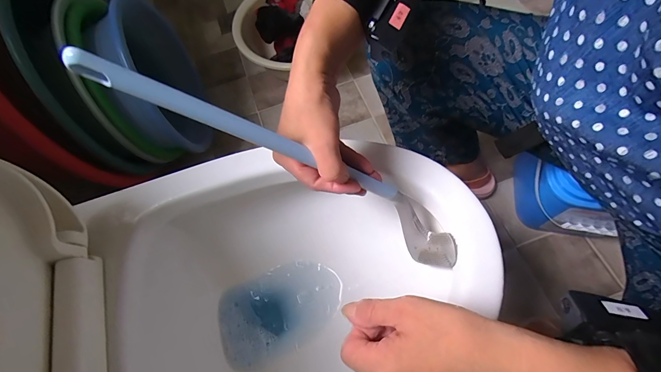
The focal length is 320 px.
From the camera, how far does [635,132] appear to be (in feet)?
0.756

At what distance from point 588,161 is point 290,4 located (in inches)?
37.62

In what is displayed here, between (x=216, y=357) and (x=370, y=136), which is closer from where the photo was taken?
(x=216, y=357)

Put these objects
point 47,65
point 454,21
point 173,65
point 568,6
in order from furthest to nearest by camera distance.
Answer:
point 173,65 → point 47,65 → point 454,21 → point 568,6

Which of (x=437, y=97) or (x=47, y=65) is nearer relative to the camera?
(x=437, y=97)

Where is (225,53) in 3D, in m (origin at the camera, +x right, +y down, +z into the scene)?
(-0.341, -0.430, 1.044)

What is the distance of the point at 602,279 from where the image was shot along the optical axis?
67.3cm

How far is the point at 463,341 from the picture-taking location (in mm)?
206

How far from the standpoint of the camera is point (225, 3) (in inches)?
45.26

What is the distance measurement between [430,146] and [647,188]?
387 mm

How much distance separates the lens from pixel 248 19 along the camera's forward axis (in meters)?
0.954

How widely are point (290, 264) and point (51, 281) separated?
287 millimetres

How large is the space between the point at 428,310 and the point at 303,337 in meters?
0.305

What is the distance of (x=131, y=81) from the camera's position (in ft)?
0.702

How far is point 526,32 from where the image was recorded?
41.4 centimetres

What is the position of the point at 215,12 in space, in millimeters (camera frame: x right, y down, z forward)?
(-414, -624, 1154)

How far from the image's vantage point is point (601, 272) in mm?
679

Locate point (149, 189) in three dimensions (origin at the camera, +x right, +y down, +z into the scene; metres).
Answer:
(-0.231, 0.004, 0.409)

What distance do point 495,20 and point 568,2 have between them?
6.58 inches

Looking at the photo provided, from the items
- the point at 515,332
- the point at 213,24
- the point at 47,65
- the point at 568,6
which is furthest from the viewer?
the point at 213,24

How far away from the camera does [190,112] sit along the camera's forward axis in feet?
0.788

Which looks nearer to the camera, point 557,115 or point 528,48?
point 557,115

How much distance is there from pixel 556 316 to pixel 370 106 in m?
0.640
